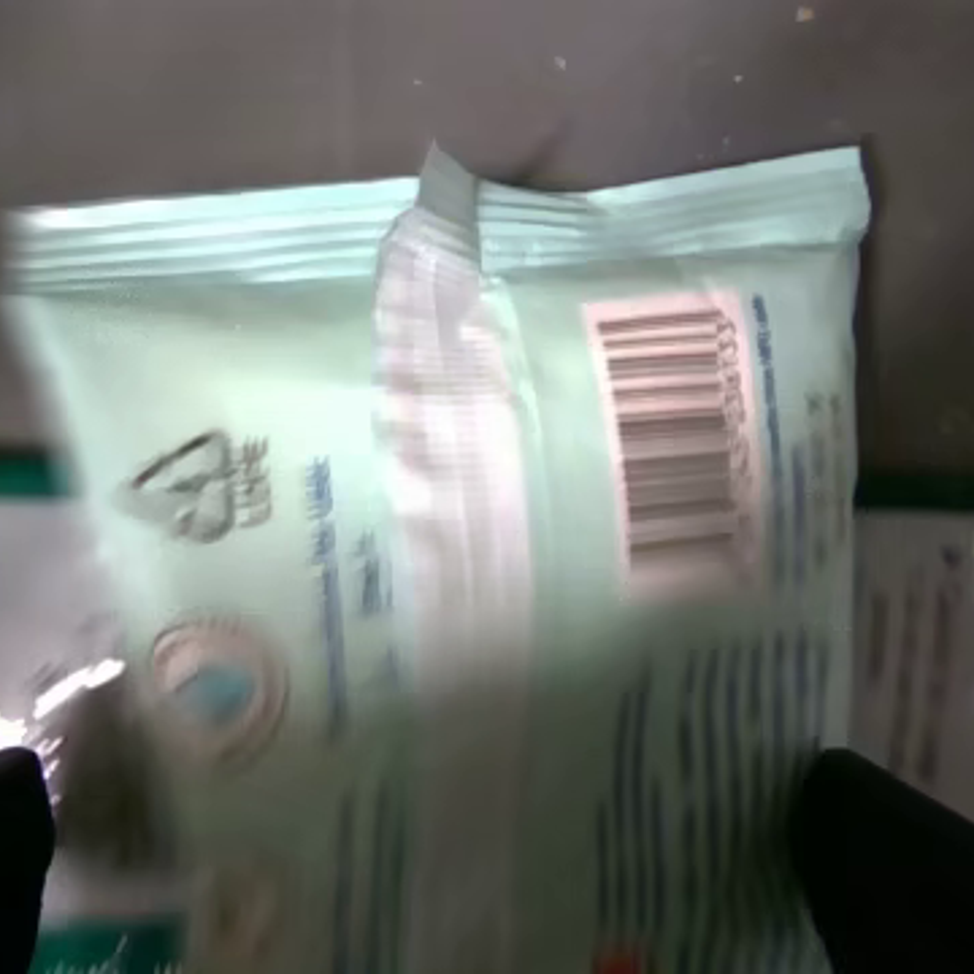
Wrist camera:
breadth of the barcode @ (x=669, y=339)	1.5cm.
the barcode @ (x=669, y=339) longest visible dimension	3.2cm.
lens-to-barcode @ (x=669, y=339) distance	9.3cm.
